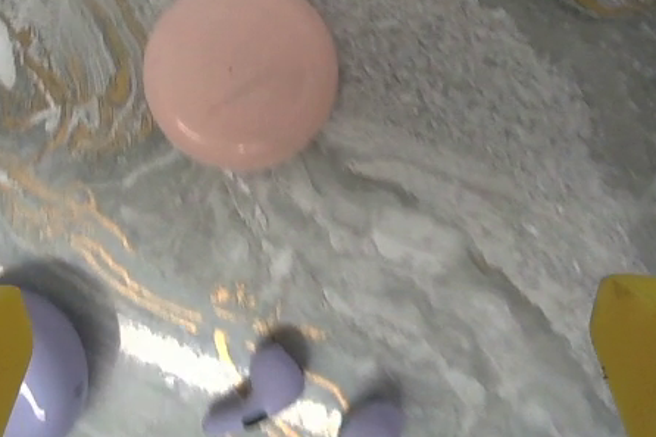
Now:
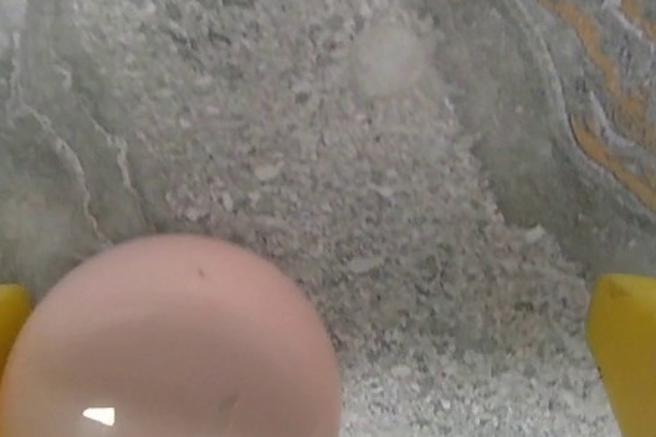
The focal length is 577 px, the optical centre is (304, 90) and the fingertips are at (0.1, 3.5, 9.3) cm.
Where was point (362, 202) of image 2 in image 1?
out of view
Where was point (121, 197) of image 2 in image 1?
out of view
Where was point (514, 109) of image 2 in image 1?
out of view
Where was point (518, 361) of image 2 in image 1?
[485, 99]
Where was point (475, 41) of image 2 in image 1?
out of view
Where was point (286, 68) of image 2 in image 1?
out of view
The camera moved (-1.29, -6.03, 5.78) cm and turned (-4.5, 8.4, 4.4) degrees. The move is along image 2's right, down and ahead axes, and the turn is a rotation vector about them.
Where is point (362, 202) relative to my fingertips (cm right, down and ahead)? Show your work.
Match in image 1: out of view, so can't triangulate
Depth ≈ 9.6 cm
Right of the camera = (x - centre x) · depth / focal length = (362 - 304) · 9.6 / 577 = 1.0 cm
Down from the camera = (y - centre y) · depth / focal length = (202 - 90) · 9.6 / 577 = 1.9 cm
Offset = (right, down, depth) - fingertips = (1.0, 1.9, 9.6) - (0.1, 3.5, 9.3) = (0.9, -1.6, 0.3) cm
Would the fingertips close on that exact spot? maybe
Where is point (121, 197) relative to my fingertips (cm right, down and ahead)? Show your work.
Match in image 1: out of view, so can't triangulate
Depth ≈ 9.3 cm
Right of the camera = (x - centre x) · depth / focal length = (121 - 304) · 9.3 / 577 = -2.9 cm
Down from the camera = (y - centre y) · depth / focal length = (197 - 90) · 9.3 / 577 = 1.7 cm
Offset = (right, down, depth) - fingertips = (-2.9, 1.7, 9.3) - (0.1, 3.5, 9.3) = (-3.0, -1.8, 0.0) cm
Would the fingertips close on that exact spot? maybe
